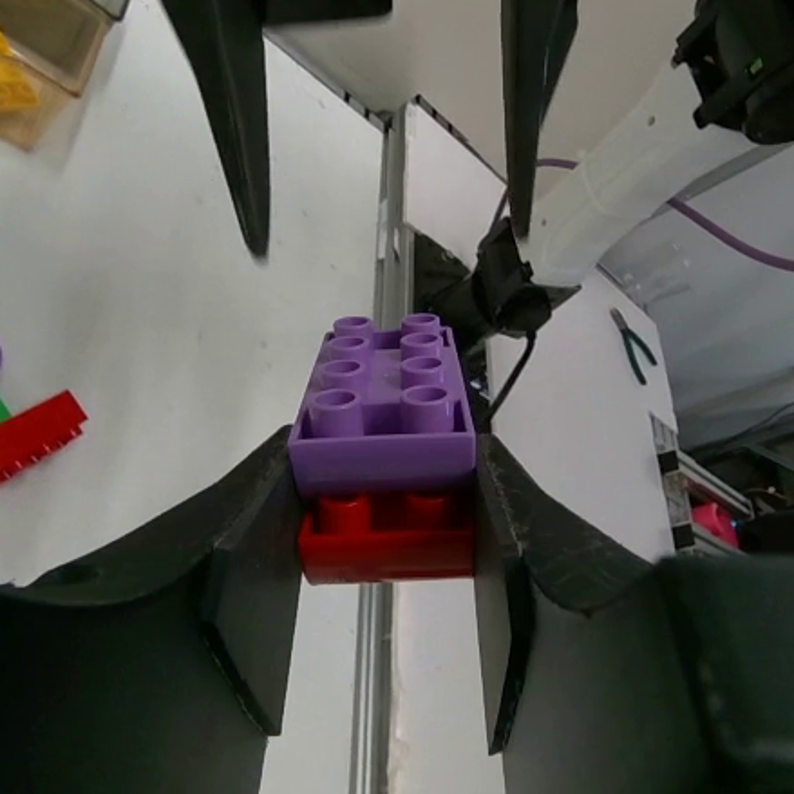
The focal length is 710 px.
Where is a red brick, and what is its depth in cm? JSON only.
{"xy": [386, 541], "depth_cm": 12.6}
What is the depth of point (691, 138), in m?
0.433
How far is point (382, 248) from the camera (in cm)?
68.3
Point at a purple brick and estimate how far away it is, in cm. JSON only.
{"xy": [384, 400], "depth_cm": 13.4}
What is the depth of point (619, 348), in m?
1.037
